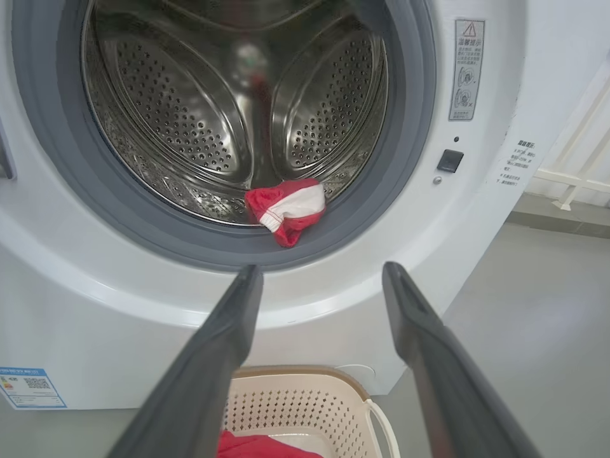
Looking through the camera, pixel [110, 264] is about 31.6 cm away.
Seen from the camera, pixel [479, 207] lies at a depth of 31.0 cm.
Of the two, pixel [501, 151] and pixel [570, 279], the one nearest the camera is pixel [501, 151].
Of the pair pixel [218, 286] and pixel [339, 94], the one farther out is pixel [339, 94].
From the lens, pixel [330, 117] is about 56.4 cm away.
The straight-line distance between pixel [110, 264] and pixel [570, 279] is 135.2 cm.
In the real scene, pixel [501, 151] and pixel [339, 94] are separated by 33.6 cm, point to point.
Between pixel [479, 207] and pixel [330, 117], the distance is 34.1 cm.
